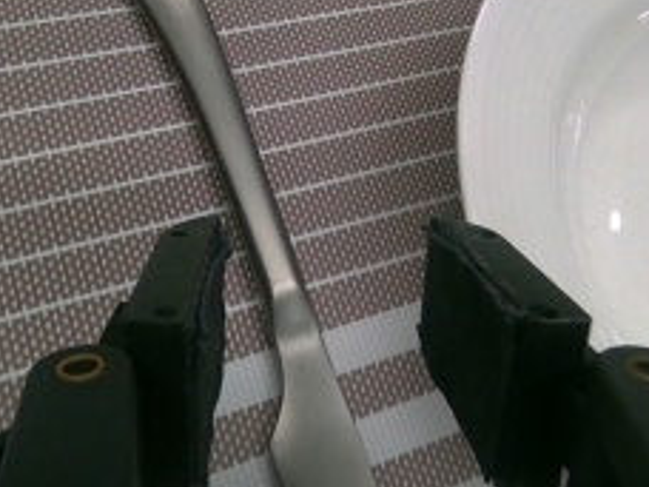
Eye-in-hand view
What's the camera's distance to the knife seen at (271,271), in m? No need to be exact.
0.16 m.

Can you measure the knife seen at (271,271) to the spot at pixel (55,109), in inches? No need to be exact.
3 in.

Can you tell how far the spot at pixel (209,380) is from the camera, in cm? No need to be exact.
9 cm.

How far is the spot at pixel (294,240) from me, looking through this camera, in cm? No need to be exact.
16 cm.

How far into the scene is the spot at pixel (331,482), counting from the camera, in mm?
143 mm.

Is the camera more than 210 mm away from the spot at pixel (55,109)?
No.

